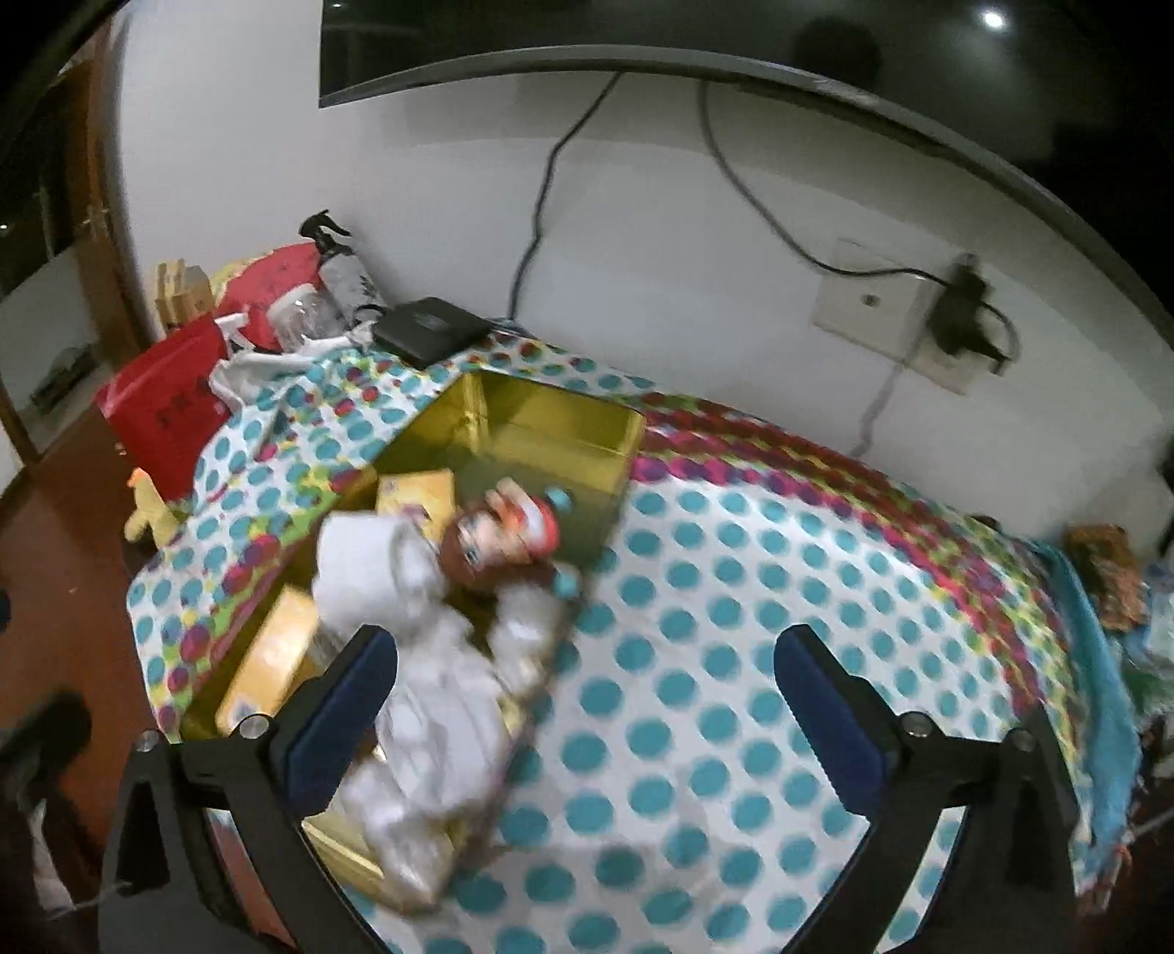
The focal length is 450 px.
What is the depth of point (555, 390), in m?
0.338
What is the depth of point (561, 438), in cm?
36.6
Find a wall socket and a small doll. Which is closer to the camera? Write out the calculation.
Wall socket: pixel (874, 312), depth ≈ 30.6 cm
Small doll: pixel (499, 541), depth ≈ 19.7 cm
Comparison: 19.7 < 30.6
Closer to the camera: small doll
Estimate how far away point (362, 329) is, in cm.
45.1
